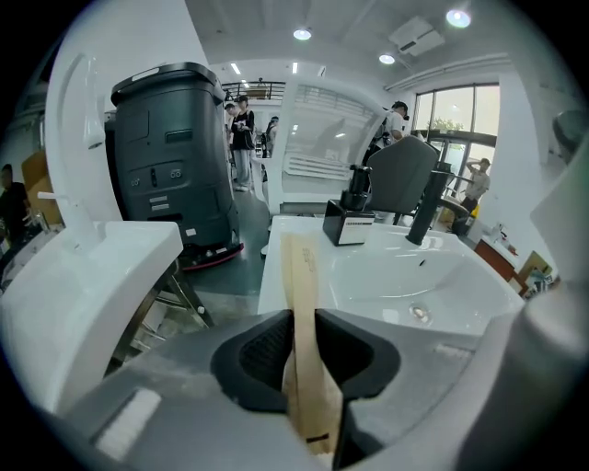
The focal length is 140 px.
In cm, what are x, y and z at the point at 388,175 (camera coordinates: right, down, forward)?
(44.7, -30.1, 56.1)

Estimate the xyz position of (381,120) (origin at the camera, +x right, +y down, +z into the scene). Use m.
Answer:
(0.370, -0.509, 0.434)

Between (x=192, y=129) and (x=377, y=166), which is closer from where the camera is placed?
(x=192, y=129)

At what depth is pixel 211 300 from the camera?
635 mm

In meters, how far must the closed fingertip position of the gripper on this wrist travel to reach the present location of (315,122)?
0.565

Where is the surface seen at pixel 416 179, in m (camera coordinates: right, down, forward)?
(0.625, -0.301, 0.553)

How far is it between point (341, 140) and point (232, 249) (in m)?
0.844

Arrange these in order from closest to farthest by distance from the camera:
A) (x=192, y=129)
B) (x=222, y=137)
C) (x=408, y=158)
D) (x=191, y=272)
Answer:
(x=192, y=129), (x=408, y=158), (x=222, y=137), (x=191, y=272)

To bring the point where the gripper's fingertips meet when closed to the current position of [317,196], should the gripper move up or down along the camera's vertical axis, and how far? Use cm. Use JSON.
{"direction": "up", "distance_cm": 23.1}

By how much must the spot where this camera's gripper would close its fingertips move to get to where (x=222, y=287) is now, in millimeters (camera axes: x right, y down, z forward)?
(-418, 226, 596)

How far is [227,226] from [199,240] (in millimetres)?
171

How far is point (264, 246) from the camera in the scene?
100.0cm

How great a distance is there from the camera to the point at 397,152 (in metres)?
0.487

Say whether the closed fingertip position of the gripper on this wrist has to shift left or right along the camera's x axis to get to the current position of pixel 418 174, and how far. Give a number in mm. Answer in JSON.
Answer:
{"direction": "right", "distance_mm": 616}

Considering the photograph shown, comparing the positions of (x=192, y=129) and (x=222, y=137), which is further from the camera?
(x=222, y=137)

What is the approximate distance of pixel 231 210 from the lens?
0.788 meters

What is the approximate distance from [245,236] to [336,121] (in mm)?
967

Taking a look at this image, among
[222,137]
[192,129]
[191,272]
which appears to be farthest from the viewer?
[191,272]

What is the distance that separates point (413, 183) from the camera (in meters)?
0.567

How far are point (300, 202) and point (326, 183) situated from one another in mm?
152

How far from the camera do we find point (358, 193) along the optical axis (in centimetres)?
22.5

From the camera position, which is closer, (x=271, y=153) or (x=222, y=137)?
(x=271, y=153)

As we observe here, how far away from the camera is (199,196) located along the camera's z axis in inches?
20.67

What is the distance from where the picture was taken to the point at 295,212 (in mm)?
591

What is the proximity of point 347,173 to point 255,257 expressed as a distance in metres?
0.739

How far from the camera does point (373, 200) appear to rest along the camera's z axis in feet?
2.116

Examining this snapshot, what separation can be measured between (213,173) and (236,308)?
0.652m
